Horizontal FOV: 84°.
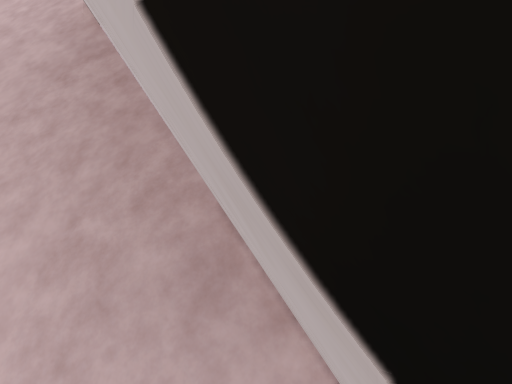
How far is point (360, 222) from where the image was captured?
10.82 inches

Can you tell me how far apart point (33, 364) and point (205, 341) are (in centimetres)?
102.6

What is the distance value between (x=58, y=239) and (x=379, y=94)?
2404 millimetres

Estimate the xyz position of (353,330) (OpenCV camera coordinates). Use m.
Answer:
(0.242, 0.344, 0.710)

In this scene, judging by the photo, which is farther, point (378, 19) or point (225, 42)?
point (225, 42)

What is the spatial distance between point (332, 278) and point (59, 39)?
4291mm

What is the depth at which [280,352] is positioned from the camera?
1.44 m

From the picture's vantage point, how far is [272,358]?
4.695ft

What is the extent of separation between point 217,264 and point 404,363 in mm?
1361

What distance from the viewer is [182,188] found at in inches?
80.13

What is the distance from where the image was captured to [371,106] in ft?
0.54

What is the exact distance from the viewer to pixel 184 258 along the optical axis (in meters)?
1.78

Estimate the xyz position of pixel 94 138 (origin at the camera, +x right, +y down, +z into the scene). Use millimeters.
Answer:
(-1389, -460, 2461)

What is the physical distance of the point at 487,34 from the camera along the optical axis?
0.09 meters

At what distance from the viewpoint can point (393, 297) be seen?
0.32 m

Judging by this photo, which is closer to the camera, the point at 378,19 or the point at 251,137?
the point at 378,19

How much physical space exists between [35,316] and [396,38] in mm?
2337

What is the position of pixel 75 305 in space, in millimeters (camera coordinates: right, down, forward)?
(-1110, 698, 1760)

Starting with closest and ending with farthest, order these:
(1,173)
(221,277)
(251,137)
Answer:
(251,137), (221,277), (1,173)

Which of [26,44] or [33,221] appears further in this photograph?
[26,44]

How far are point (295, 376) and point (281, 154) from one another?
138.4cm

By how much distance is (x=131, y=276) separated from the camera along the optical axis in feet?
5.85

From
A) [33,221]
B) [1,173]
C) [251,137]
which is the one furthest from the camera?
[1,173]
